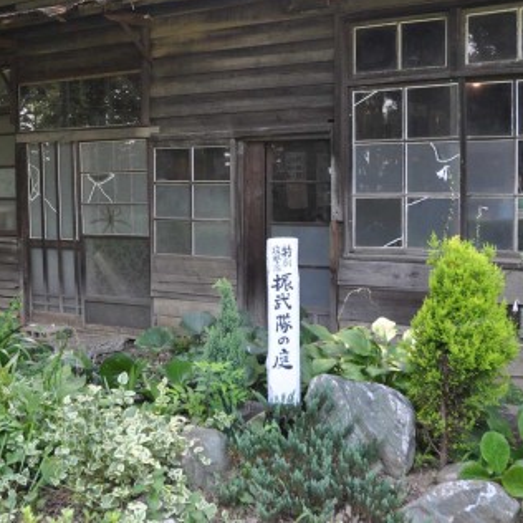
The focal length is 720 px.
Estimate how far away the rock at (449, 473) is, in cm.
366.7
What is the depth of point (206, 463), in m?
3.67
